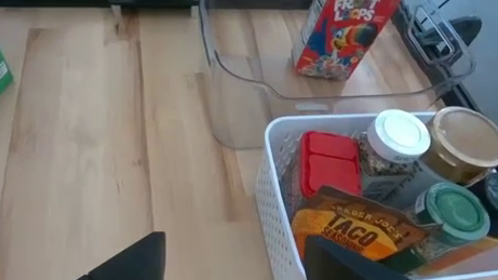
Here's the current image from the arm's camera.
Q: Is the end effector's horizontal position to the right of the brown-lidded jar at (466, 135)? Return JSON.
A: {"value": false}
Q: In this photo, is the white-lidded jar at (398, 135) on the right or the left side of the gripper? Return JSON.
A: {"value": "right"}
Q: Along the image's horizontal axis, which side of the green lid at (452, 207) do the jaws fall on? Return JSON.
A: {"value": "left"}
